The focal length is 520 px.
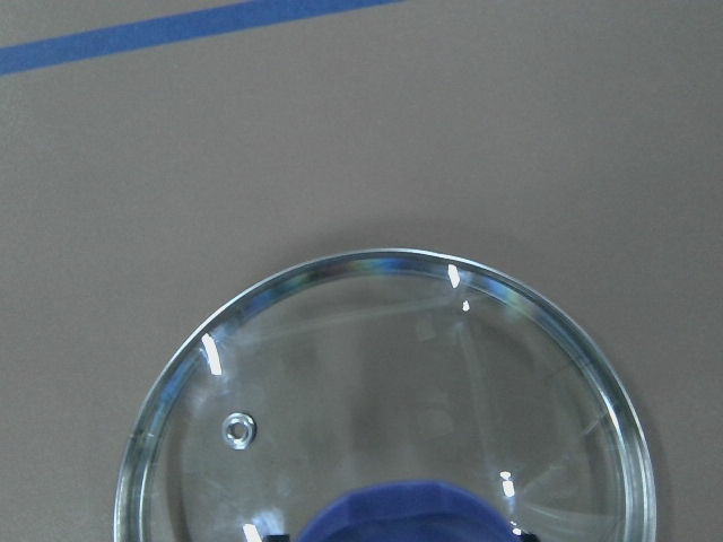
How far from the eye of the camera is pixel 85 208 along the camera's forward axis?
188mm

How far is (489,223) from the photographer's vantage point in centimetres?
19.0

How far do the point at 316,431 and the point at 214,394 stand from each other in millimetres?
38

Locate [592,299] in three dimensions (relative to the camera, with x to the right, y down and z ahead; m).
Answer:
(0.084, 0.010, 0.190)

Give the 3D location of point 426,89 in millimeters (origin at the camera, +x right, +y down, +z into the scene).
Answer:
(24, -67, 190)

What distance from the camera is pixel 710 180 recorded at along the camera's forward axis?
0.191 metres

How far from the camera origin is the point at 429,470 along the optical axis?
184mm

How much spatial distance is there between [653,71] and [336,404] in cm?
16.8

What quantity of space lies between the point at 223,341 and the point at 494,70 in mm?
138

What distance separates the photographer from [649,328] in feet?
0.622

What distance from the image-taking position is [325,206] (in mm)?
189

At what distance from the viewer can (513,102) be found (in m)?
0.191

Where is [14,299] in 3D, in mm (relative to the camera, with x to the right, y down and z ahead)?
(-124, 10, 187)

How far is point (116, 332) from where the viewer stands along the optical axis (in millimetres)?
187

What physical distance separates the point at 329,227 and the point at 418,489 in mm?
93

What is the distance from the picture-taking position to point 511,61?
0.191m

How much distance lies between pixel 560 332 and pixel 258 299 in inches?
4.22

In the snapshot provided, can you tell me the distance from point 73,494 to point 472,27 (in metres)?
0.221
